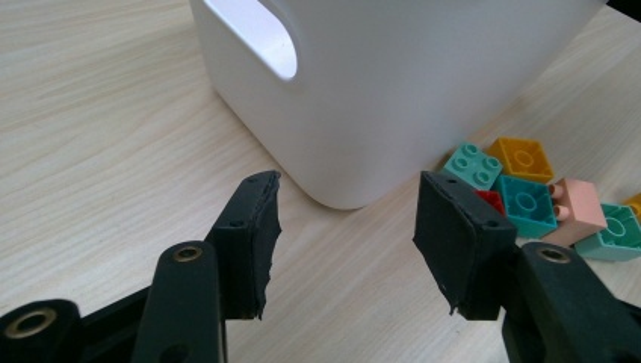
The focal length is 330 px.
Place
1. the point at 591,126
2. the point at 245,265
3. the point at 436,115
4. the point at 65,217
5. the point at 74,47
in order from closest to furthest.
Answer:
the point at 245,265, the point at 436,115, the point at 65,217, the point at 74,47, the point at 591,126

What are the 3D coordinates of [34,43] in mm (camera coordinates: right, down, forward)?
(-227, -110, 258)

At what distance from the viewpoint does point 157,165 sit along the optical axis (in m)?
0.212

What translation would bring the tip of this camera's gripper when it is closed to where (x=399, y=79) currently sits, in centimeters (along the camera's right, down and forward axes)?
(1.9, -4.4, 0.4)

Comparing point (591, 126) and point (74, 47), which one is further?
point (591, 126)

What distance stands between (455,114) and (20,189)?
9.97 inches

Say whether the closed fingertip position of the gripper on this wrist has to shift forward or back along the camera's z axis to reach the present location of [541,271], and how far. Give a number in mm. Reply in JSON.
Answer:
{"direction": "back", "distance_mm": 51}

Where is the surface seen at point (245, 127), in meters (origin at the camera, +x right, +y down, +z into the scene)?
(-0.054, -0.039, 0.237)

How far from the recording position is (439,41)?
11.0cm

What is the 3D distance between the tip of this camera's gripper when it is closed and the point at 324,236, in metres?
0.090

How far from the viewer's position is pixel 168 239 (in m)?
0.186

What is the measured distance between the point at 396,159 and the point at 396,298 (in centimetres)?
7.9

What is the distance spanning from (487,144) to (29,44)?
1.210ft

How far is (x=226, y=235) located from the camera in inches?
2.84

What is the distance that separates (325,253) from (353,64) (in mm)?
116

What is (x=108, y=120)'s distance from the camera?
8.91 inches

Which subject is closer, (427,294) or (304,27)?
(304,27)

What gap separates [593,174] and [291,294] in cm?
25.1

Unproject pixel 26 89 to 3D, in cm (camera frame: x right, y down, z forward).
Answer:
(-21.0, -6.5, 23.2)

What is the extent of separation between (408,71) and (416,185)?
0.124m

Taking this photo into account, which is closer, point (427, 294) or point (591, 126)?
point (427, 294)

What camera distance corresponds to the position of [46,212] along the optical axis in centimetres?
18.6

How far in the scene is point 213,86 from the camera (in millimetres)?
237

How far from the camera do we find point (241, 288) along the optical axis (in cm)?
7.4

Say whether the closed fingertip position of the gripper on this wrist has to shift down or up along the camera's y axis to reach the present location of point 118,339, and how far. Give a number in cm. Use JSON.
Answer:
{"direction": "down", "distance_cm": 2.2}

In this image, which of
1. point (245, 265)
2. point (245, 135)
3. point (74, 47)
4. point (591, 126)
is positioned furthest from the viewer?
point (591, 126)

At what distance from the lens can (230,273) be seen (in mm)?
74
